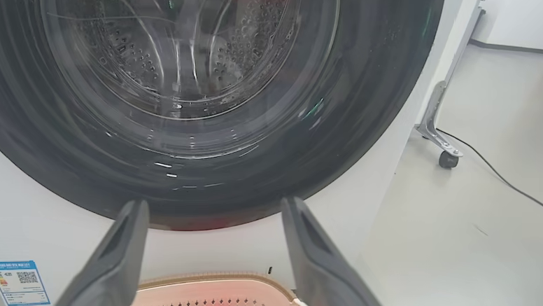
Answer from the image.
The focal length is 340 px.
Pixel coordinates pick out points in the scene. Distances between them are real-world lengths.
From pixel <352, 183> to pixel <34, 82> it is 0.402 metres.
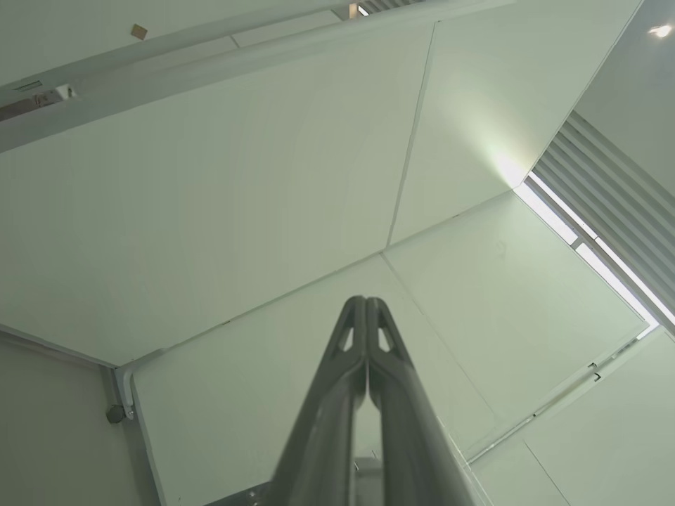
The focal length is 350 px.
From pixel <555, 287> to pixel <481, 344> it is 0.253 metres.
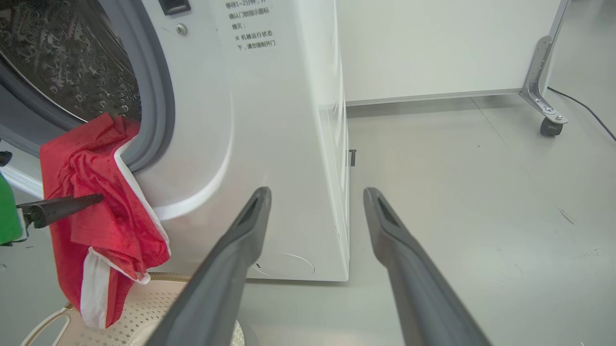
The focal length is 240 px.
From pixel <207, 173> to pixel <176, 230> it is 0.127 metres.
